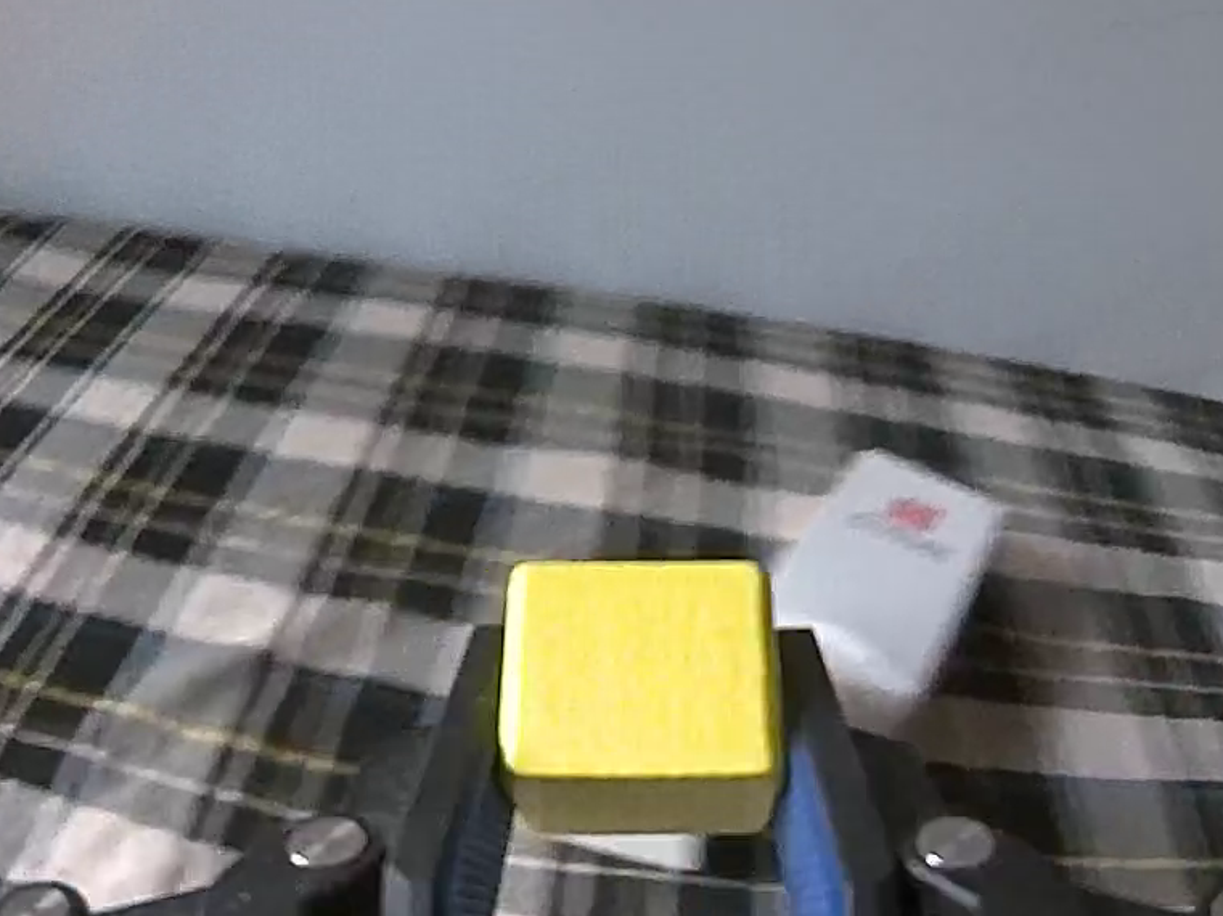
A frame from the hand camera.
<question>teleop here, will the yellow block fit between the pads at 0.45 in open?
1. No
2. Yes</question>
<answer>1. No</answer>
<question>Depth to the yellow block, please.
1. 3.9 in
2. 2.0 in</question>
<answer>1. 3.9 in</answer>
